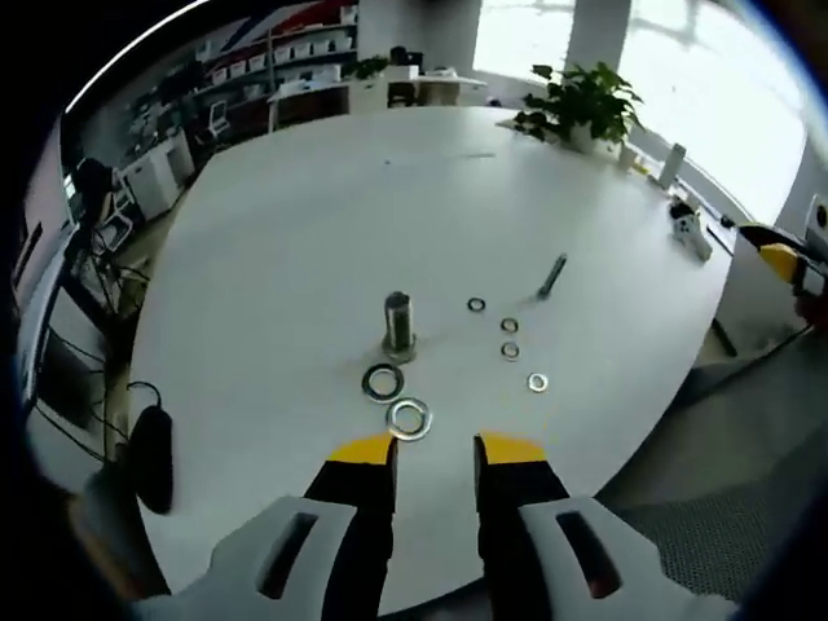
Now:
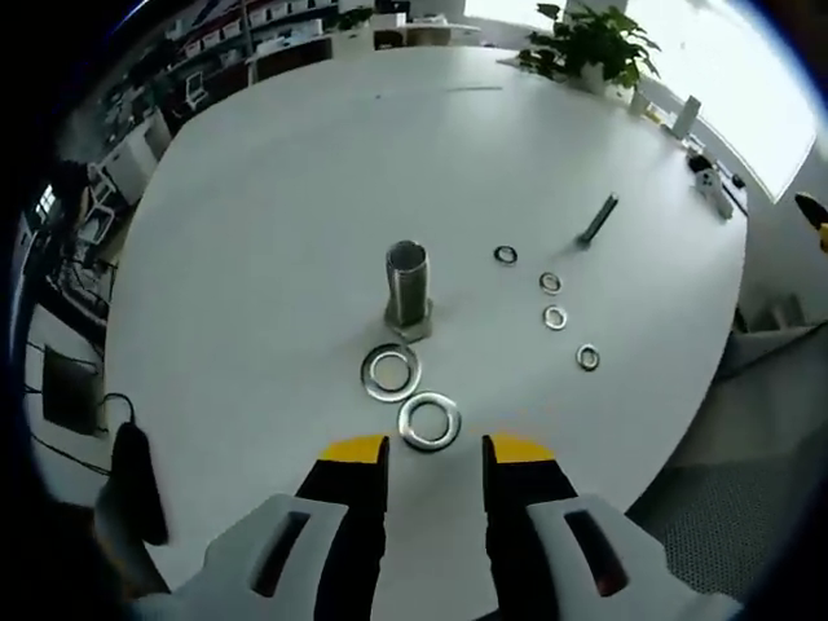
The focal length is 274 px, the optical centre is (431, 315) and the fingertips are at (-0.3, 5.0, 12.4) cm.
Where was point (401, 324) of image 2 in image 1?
[394, 349]
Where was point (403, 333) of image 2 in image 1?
[394, 356]
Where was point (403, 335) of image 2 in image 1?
[394, 358]
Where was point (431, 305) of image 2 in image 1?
[415, 338]
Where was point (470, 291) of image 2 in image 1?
[447, 330]
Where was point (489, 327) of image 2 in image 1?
[459, 356]
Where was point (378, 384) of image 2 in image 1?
[374, 391]
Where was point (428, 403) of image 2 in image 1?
[409, 406]
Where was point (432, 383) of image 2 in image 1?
[414, 392]
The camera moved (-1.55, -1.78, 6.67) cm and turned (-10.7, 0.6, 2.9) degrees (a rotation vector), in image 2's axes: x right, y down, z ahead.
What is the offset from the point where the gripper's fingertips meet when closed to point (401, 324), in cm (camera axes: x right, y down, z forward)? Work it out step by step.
Same point in image 1: (394, 349)
Lens distortion: small
Without the rotation = (394, 349) rotated by (10.7, -0.6, -2.9) degrees = (392, 300)
Shift in y = 300 - 324 = -24 px
Pixels from centre = 300 - 315 = -15 px
Depth = (focal length * move down - pixels from centre * move ahead) / shift = (274 * (-1.78) - (-15) * 6.67) / (-24) = (-487.72 - (-100.05)) / (-24) = -387.67 / (-24) = 16.2 cm
Right of the camera = (x - centre x) * depth / focal length = (401 - 431) * 16.2 / 274 = -1.8 cm
Down from the camera = (y - centre y) * depth / focal length = (324 - 315) * 16.2 / 274 = 0.5 cm
Offset = (right, down, depth) - fingertips = (-1.8, 0.5, 16.2) - (-0.3, 5.0, 12.4) = (-1.5, -4.5, 3.8) cm
Between the fingers? no
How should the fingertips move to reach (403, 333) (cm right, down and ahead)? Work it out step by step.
Same point in image 1: (394, 356)
Lens distortion: too large to triangulate
Depth ≈ 16.3 cm
Right of the camera = (x - centre x) * depth / focal length = (403 - 431) * 16.3 / 274 = -1.7 cm
Down from the camera = (y - centre y) * depth / focal length = (333 - 315) * 16.3 / 274 = 1.1 cm
Offset = (right, down, depth) - fingertips = (-1.7, 1.1, 16.3) - (-0.3, 5.0, 12.4) = (-1.4, -3.9, 3.9) cm
Between the fingers? no
